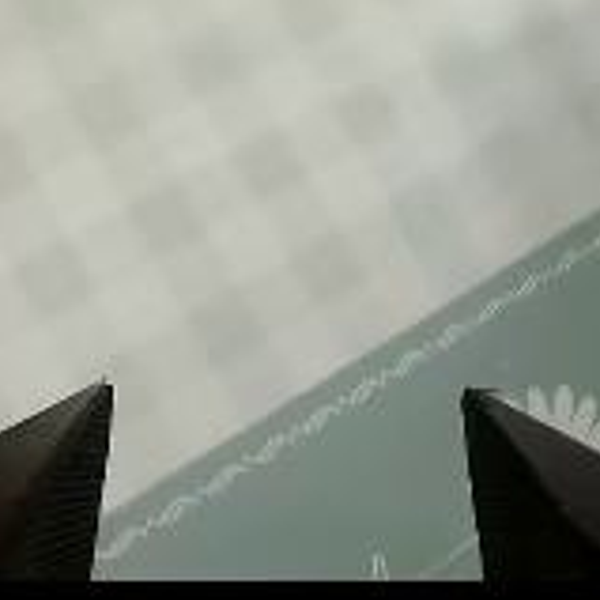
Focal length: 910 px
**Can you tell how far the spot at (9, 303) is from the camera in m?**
0.550

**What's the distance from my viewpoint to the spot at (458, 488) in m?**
0.584

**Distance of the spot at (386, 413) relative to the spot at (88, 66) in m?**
0.294

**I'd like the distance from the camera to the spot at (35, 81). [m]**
0.571

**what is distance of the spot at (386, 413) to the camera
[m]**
0.585

